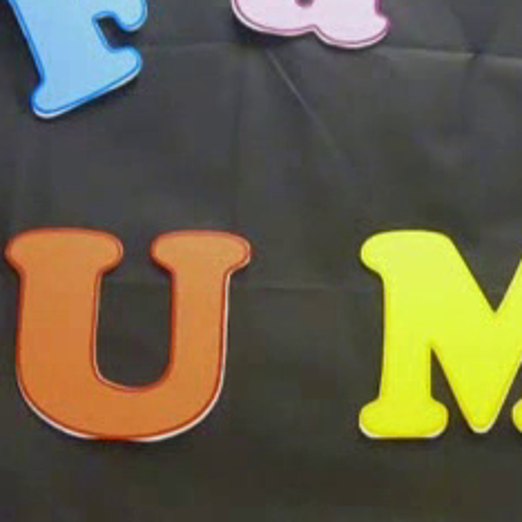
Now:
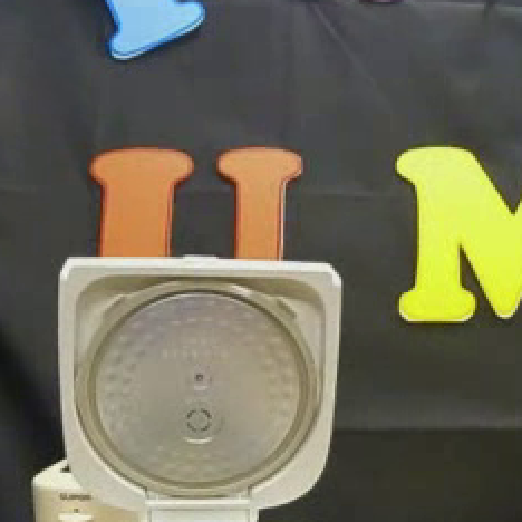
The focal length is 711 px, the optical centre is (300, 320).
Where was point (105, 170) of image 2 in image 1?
[24, 254]
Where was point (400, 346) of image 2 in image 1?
[359, 465]
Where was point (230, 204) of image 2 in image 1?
[166, 298]
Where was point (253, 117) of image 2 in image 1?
[195, 191]
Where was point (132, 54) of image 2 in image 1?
[58, 112]
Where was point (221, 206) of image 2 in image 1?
[156, 300]
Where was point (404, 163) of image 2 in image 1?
[370, 250]
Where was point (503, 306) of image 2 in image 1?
[478, 419]
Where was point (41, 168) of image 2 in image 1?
out of view
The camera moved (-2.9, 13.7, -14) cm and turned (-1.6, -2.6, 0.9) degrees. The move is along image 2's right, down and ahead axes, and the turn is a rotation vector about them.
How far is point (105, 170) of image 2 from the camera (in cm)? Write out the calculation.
In image 1: (24, 254)
Lens distortion: too large to triangulate
Estimated depth ≈ 104.1 cm
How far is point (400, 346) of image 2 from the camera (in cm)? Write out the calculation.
In image 1: (359, 465)
Lens distortion: too large to triangulate
Estimated depth ≈ 102.8 cm
